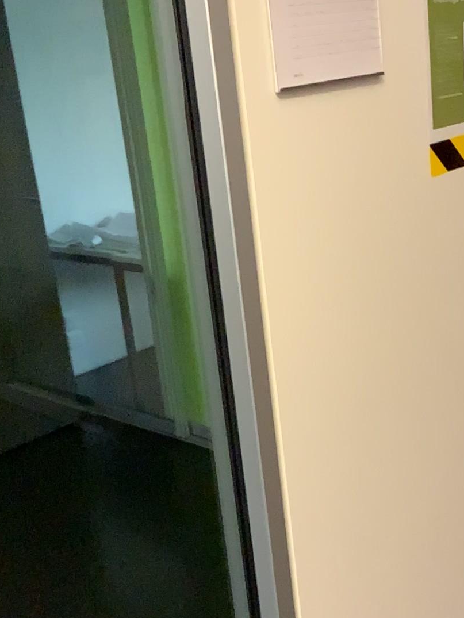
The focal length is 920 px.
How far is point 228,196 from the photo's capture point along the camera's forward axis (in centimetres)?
109

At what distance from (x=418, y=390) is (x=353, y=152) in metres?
0.40

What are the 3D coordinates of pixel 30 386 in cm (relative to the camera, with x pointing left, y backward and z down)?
(88, -408, 34)

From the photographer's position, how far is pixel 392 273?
1.33 meters

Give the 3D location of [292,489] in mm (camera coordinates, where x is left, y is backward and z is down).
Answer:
(-83, -1238, 244)

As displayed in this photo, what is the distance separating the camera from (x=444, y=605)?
1.55 meters

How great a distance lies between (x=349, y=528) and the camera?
134 centimetres

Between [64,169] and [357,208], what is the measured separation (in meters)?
3.68

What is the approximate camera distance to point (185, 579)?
2.83 metres

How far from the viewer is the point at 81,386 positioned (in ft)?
14.4

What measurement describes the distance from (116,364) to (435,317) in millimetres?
3161

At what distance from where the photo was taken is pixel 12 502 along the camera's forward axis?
352 cm

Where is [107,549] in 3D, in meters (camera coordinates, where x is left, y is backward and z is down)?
(0.41, -3.07, 0.80)

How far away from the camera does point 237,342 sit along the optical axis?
3.74 ft

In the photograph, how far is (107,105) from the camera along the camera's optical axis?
174 inches
